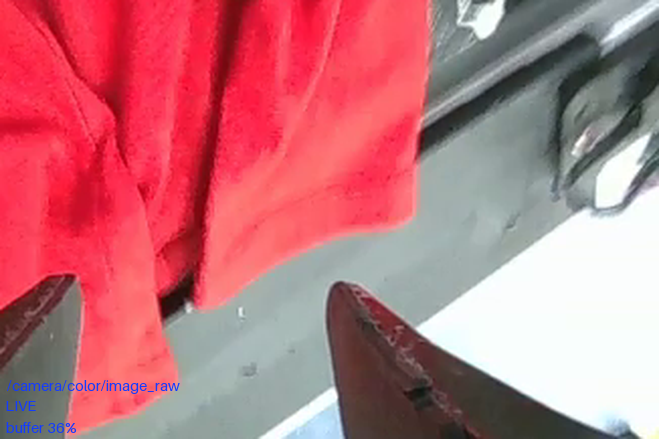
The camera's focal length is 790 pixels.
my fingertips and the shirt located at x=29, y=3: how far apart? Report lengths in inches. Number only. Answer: 4
